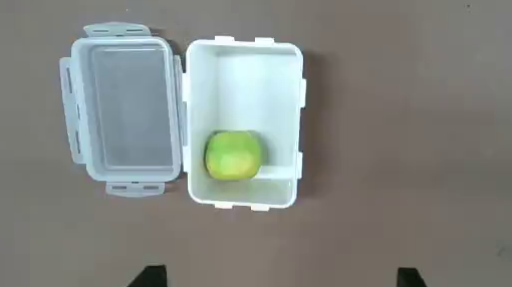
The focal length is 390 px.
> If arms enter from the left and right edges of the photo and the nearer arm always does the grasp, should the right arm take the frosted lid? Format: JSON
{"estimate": "no"}
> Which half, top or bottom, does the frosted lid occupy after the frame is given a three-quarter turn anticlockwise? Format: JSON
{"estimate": "top"}
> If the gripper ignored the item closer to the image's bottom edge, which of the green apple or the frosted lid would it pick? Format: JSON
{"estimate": "the frosted lid"}
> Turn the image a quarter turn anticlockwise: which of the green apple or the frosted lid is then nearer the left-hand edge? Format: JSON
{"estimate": "the frosted lid"}
